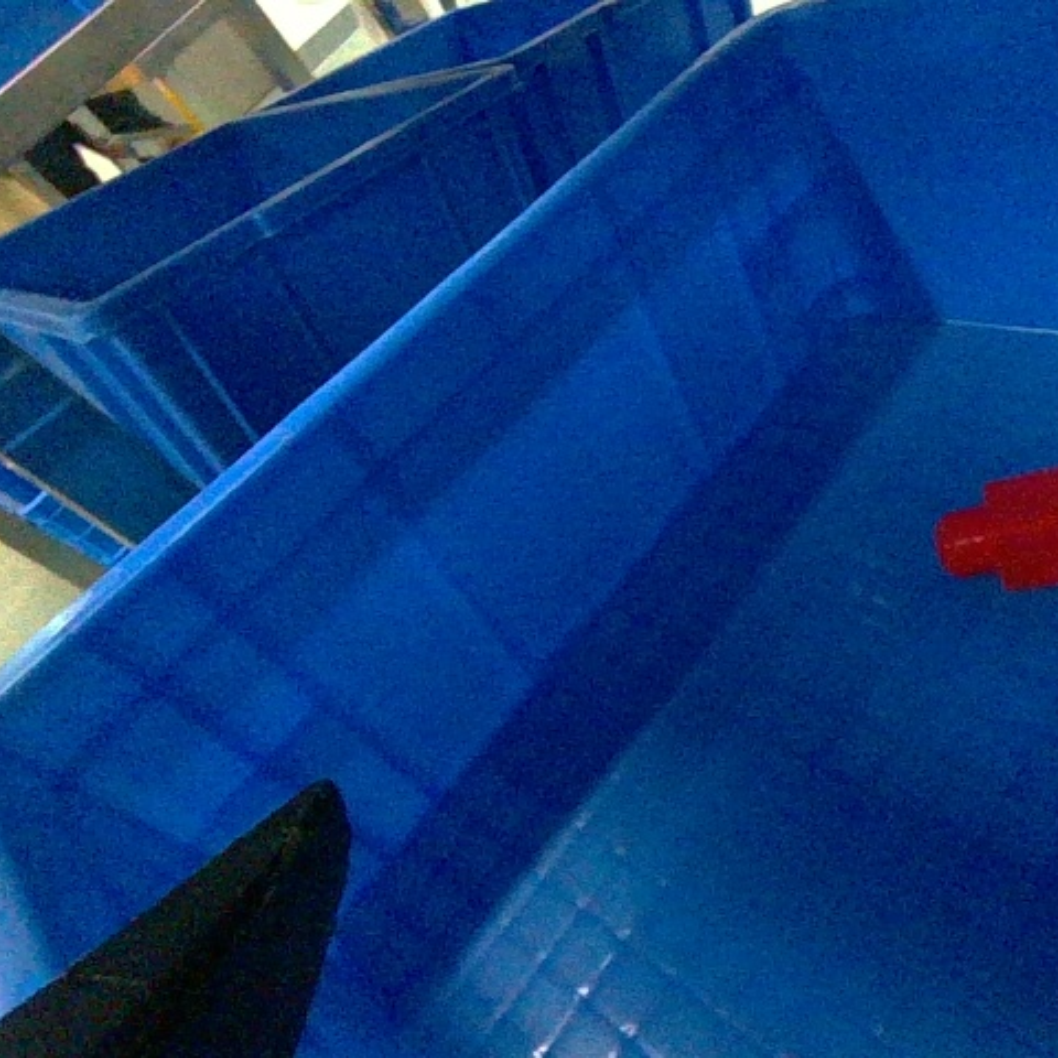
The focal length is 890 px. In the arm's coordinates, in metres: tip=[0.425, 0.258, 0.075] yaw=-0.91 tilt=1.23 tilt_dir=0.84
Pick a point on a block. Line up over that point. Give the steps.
Block: pixel (1030, 530)
Where the gripper would land: (997, 1029)
Gap right in the picture ≈ 0.044 m
Gap up in the picture ≈ 0.152 m
Picture right, in the arm's axes = (cos(yaw), sin(yaw)) = (cos(-0.91), sin(-0.91)) = (0.614, -0.790)
Picture up, in the arm's axes = (-sin(yaw), cos(yaw)) = (0.790, 0.614)
Move = gap right * picture right + gap up * picture up = 0.044 * (0.614, -0.790) + 0.152 * (0.790, 0.614) = (0.147, 0.059) m
New position = tip + move = (0.425, 0.258) + (0.147, 0.059) = (0.572, 0.317) m
Distance to move = sqrt(0.147^2 + 0.059^2) = 0.158 m
Lined up before moving (within 0.02 m)? 0.158 >= 0.02, so no
